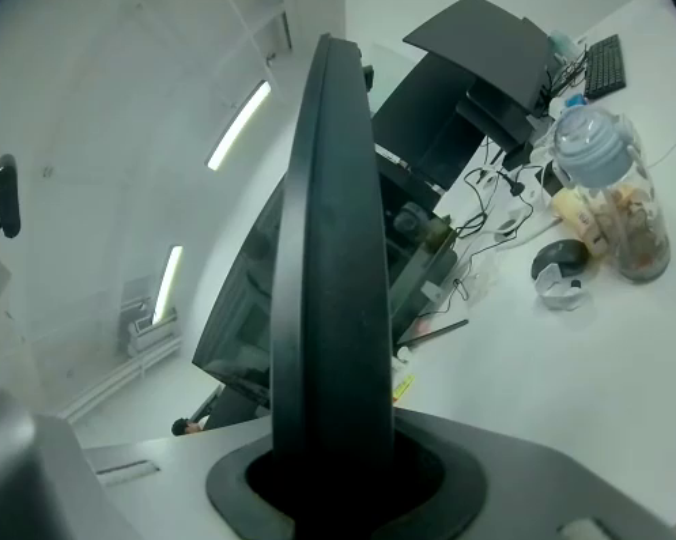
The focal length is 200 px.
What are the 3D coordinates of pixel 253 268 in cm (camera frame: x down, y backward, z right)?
(-0.5, -42.5, -17.9)

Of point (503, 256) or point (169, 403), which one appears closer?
point (503, 256)

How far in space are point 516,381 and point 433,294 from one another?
0.34 metres

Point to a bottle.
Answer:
(608, 201)

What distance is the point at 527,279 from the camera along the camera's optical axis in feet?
0.89

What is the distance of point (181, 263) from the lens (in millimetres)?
3147

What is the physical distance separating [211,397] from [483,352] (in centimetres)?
399.7

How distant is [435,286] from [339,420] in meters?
0.53

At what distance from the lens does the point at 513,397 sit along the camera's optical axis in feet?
0.58

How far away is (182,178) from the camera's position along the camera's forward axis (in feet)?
8.16

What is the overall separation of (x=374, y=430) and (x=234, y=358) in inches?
19.56

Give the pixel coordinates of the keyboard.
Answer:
[605,68]

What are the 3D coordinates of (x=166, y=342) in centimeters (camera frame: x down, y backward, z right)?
(114.9, -286.4, -300.4)

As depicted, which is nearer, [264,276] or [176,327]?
[264,276]

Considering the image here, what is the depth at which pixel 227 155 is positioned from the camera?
291.1 centimetres

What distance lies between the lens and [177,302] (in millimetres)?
3241

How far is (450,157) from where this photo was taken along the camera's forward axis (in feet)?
2.18

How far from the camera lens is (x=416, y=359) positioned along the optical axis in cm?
43.5

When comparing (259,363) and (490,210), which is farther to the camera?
(490,210)
